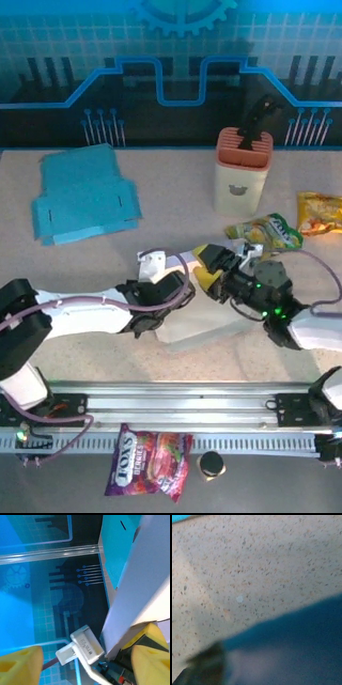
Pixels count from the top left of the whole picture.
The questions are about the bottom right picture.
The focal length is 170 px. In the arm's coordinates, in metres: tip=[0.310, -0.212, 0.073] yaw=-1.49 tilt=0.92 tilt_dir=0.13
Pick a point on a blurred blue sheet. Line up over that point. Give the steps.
Blurred blue sheet: pixel (320, 642)
Spot straight below the gripper: (262, 654)
Error right in the image ≈ 0.053 m
Error up in the image ≈ 0.011 m
Image right, in the arm's axes = (cos(yaw), sin(yaw)) = (cos(-1.49), sin(-1.49)) = (0.081, -0.997)
Image up, in the arm's axes = (-sin(yaw), cos(yaw)) = (0.997, 0.081)
Move = error right * image right + error up * image up = 0.053 * (0.081, -0.997) + 0.011 * (0.997, 0.081) = (0.015, -0.052) m
Target = tip + move = (0.310, -0.212) + (0.015, -0.052) = (0.325, -0.264) m
Length of the move = sqrt(0.015^2 + (-0.052)^2) = 0.054 m
Already lined up (within 0.02 m)? 0.054 >= 0.02, so no
